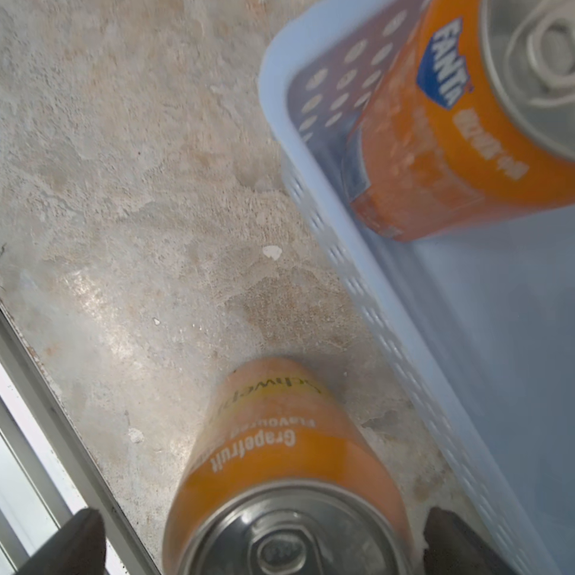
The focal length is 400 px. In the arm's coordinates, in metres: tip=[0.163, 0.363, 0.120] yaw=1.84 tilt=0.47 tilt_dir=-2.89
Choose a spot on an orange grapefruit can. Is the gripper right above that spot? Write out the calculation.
Orange grapefruit can: at (287, 539)
Spot straight below the gripper: (265, 528)
Offset right in the picture ≈ 0.005 m
Offset up in the picture ≈ 0.002 m
Picture right, in the arm's axes = (cos(yaw), sin(yaw)) = (cos(1.84), sin(1.84)) = (-0.266, 0.964)
Picture up, in the arm's axes = (-sin(yaw), cos(yaw)) = (-0.964, -0.266)
Move = offset right × picture right + offset up × picture up = 0.005 × (-0.266, 0.964) + 0.002 × (-0.964, -0.266) = (-0.003, 0.004) m
New position = tip + move = (0.163, 0.363) + (-0.003, 0.004) = (0.160, 0.367) m
Distance to move = √((-0.003)² + 0.004²) = 0.005 m
Lined up (within 0.02 m)? 0.005 < 0.02, so yes
